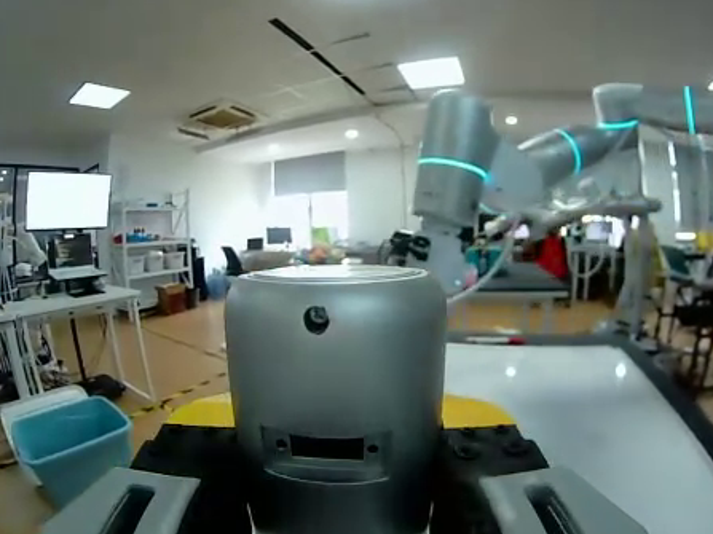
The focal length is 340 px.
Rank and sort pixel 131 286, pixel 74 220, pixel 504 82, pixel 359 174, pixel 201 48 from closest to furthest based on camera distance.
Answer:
pixel 74 220 < pixel 201 48 < pixel 504 82 < pixel 131 286 < pixel 359 174

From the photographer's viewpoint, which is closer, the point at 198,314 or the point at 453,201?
the point at 453,201

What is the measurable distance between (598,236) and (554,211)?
354.0 cm

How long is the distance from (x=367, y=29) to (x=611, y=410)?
2.793 metres

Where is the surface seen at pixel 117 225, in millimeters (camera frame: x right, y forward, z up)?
(-3315, 3818, 539)

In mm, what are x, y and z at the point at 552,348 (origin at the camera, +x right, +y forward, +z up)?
(452, 671, -192)

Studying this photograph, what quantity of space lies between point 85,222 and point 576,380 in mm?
2422

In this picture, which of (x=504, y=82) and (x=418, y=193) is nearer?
(x=418, y=193)

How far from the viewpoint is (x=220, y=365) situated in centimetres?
249.9

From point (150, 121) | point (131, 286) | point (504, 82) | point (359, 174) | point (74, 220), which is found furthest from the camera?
point (359, 174)

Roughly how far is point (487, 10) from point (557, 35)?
735mm

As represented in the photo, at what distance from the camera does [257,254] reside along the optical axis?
17.091 feet

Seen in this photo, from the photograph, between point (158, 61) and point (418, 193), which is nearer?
point (418, 193)

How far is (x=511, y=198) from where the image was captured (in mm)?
480

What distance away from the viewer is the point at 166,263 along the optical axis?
434.2 cm

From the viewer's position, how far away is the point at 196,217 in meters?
4.991

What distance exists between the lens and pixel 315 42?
7.726 ft

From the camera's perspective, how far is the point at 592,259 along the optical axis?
4.083 meters

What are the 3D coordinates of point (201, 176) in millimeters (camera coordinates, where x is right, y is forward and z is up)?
(-2555, 5031, 1487)

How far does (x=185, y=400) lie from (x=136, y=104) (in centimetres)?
327.5

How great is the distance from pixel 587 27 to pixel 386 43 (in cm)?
176.8

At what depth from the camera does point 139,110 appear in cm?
313.9

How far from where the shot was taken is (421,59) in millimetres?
2709
